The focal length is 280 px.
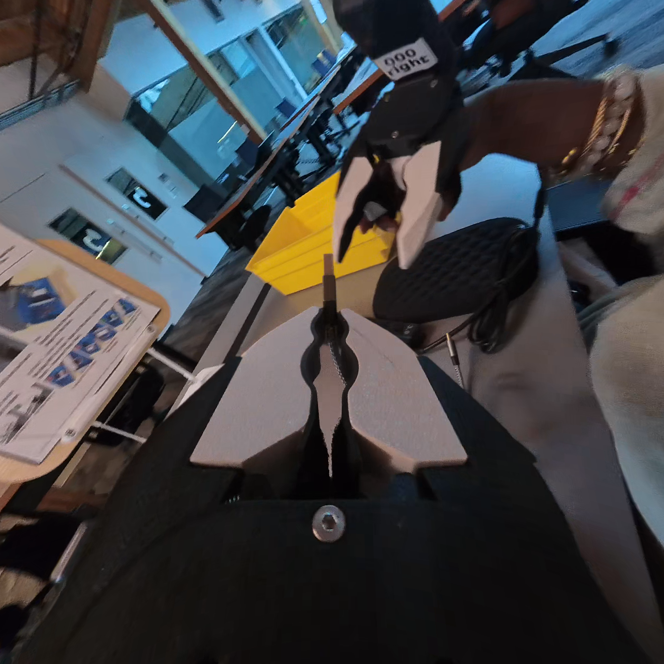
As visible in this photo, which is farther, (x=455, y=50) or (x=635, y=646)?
(x=455, y=50)

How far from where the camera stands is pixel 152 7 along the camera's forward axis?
129.19 inches

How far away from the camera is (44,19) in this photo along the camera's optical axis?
3.494 m

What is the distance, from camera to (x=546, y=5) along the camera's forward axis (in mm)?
1264

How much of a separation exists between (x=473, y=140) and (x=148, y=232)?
18.103 feet

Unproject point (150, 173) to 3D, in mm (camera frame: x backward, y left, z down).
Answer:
(-4780, 3106, -2721)

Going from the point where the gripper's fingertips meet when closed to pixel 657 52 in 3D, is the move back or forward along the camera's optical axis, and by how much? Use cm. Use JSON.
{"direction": "forward", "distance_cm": 116.0}

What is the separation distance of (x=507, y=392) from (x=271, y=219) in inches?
190.48

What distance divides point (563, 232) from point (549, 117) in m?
0.138

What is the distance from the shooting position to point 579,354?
0.206 meters

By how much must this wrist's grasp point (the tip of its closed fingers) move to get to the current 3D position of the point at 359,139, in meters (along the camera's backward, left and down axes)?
(-0.106, -0.025, -0.162)

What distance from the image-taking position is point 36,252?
45.3cm

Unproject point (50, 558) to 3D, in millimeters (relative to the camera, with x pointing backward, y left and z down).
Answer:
(-1424, 1440, 1157)

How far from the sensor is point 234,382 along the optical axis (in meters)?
0.085

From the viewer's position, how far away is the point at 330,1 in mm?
4680

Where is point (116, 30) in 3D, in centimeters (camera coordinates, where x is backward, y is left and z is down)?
(-415.9, 322.4, -449.9)

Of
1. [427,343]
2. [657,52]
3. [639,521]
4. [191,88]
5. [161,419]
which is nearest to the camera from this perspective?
[639,521]

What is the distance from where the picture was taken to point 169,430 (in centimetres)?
7.1

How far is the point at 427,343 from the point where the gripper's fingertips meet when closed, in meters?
0.189

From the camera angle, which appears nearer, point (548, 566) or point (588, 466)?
point (548, 566)

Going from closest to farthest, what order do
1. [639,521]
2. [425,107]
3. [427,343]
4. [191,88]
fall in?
[639,521], [425,107], [427,343], [191,88]

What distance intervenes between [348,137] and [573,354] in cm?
527.1

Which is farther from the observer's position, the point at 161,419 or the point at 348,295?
the point at 161,419

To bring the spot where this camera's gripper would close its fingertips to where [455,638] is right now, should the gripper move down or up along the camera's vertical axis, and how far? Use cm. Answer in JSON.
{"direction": "down", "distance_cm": 5.1}

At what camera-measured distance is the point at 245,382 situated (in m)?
0.085

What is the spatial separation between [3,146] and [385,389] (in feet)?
19.075

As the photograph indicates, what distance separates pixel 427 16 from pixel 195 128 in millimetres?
6299
